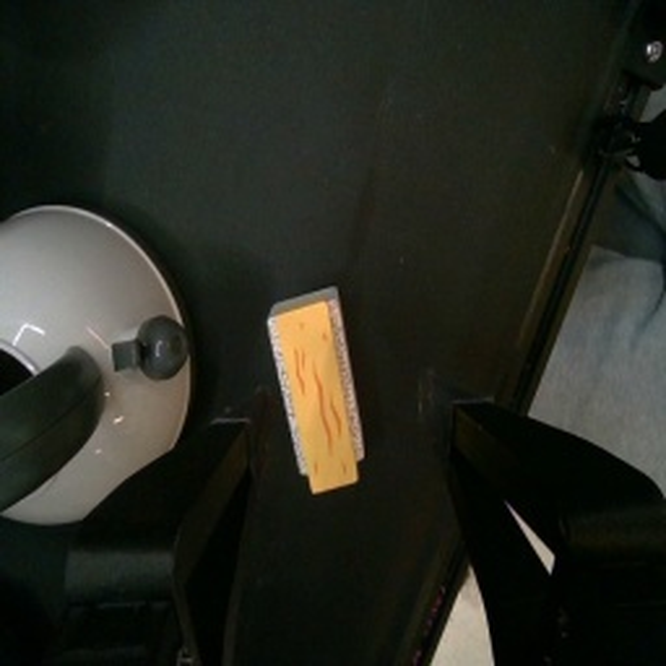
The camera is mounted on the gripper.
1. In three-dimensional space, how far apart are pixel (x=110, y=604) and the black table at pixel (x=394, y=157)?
193 mm
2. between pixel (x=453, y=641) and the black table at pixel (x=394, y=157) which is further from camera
pixel (x=453, y=641)
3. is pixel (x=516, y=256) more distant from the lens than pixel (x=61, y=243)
yes
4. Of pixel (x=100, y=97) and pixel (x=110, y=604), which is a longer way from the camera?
pixel (x=100, y=97)
